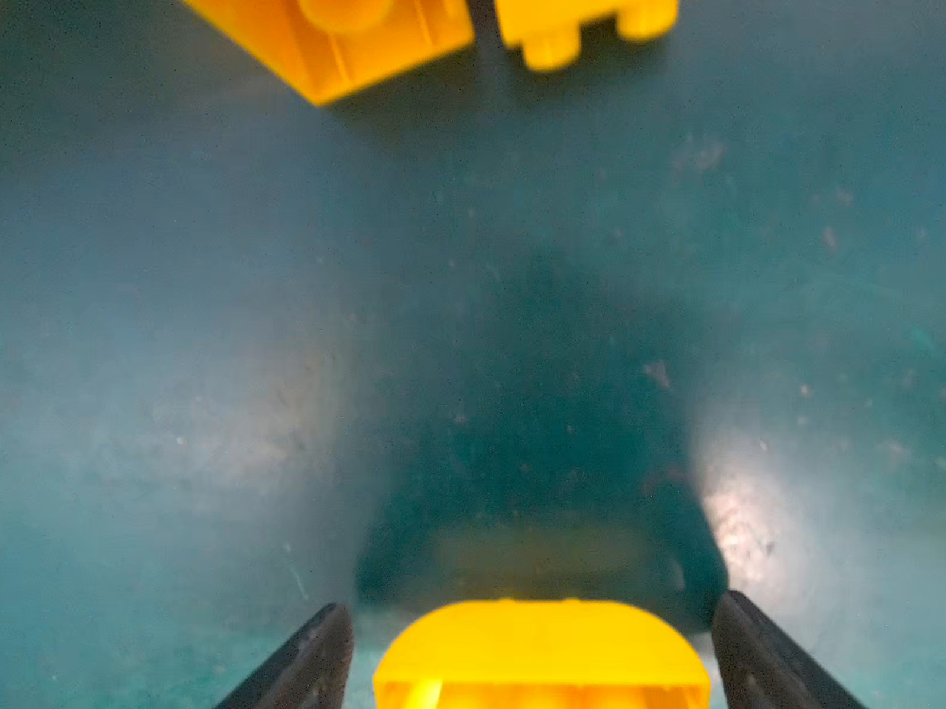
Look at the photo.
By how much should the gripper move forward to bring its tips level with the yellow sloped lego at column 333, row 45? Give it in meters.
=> 0.021 meters
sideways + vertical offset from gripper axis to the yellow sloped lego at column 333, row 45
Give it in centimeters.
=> left by 3.0 centimeters / up by 10.5 centimeters
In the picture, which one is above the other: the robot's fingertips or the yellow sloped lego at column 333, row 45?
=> the yellow sloped lego at column 333, row 45
